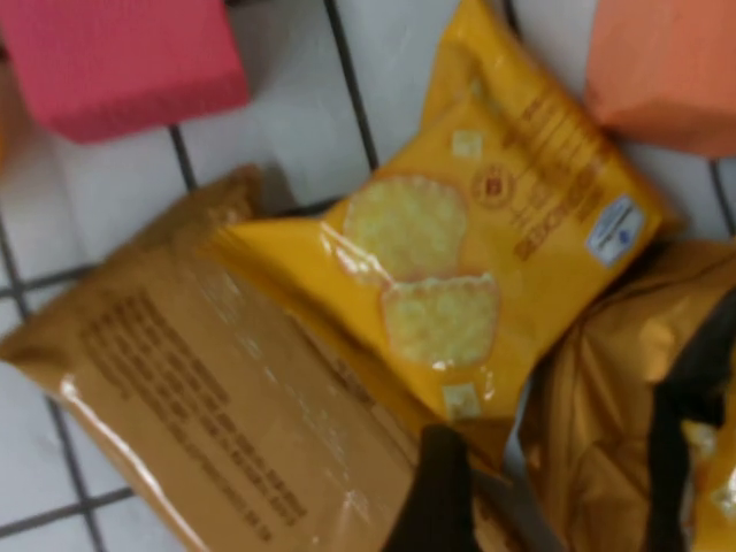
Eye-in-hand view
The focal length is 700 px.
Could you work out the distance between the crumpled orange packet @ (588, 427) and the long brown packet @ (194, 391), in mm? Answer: ~75 mm
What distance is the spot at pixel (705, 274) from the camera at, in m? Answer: ~0.132 m
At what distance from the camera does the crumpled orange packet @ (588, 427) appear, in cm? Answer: ~12.7 cm
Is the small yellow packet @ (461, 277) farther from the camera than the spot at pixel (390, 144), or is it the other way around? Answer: The spot at pixel (390, 144)
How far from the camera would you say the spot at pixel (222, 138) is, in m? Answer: ~0.154 m
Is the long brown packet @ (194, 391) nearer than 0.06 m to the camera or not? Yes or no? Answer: No
